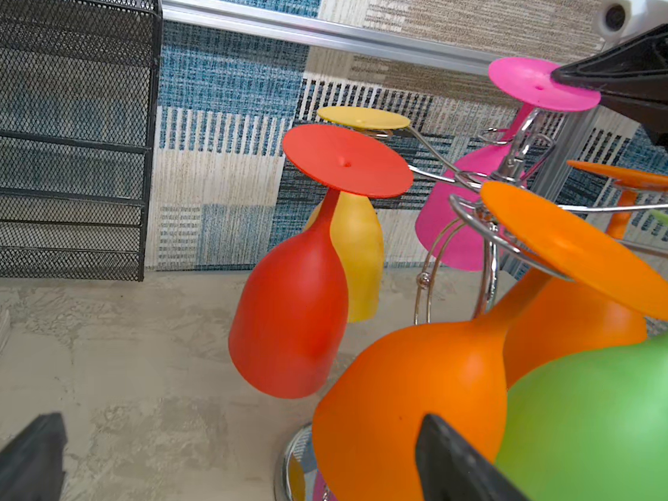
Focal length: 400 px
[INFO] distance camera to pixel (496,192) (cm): 19.1
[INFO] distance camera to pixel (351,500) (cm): 21.7
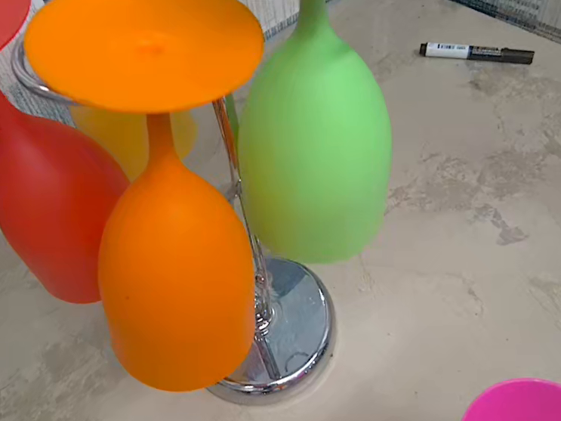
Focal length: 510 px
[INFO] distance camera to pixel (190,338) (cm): 22.5
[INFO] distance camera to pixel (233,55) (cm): 16.4
